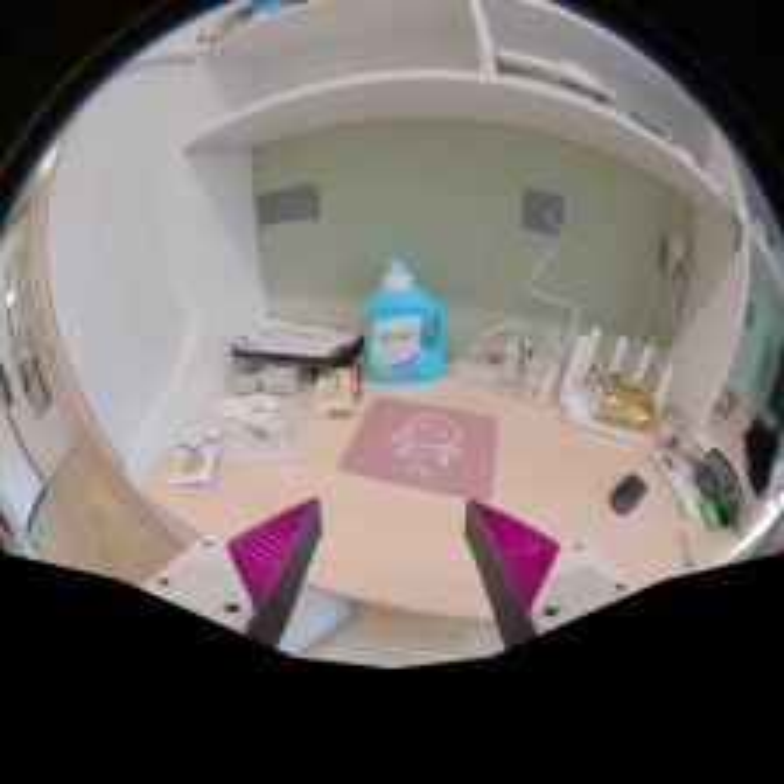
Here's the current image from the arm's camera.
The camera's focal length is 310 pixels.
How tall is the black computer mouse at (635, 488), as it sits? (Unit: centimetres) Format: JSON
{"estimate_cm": 3}

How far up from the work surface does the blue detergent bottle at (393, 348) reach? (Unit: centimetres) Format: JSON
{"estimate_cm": 26}

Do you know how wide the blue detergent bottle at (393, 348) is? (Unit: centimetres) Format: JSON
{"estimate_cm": 17}

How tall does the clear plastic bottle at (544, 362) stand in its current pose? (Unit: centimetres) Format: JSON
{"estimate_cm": 18}

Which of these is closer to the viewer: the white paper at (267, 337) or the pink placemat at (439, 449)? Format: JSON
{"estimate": "pink placemat"}

